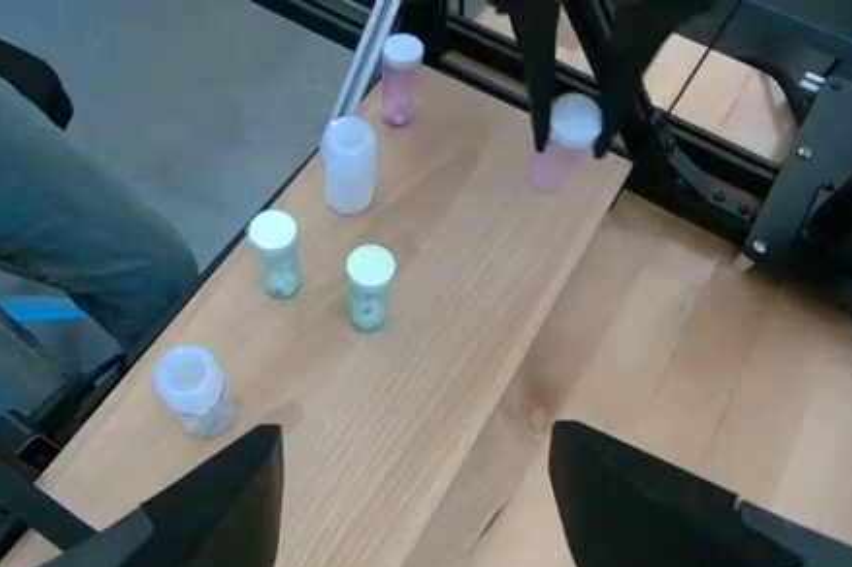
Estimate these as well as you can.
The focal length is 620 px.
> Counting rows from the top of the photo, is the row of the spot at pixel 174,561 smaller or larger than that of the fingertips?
Larger.
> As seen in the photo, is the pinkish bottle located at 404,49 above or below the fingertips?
Above.
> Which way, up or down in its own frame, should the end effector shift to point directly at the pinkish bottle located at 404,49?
Up.
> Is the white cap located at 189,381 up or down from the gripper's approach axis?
Down.
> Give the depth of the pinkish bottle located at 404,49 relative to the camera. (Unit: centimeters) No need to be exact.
41 centimeters.
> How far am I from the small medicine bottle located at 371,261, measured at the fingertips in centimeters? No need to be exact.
24 centimeters.
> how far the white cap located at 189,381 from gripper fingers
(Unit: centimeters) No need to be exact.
22 centimeters.
